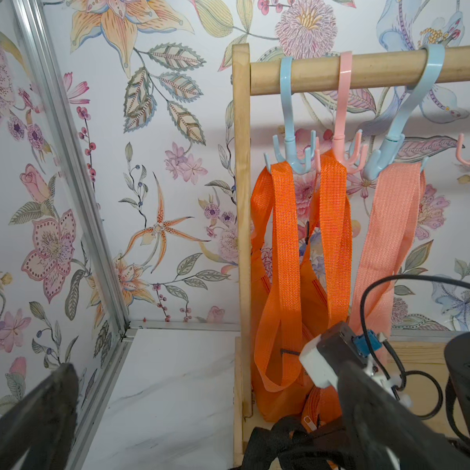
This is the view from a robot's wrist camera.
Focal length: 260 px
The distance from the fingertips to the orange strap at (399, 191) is 296 mm.
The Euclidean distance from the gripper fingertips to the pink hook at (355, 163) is 282 mm.
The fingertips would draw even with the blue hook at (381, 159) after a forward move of 238 mm.
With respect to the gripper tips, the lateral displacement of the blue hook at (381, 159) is 196 mm right.
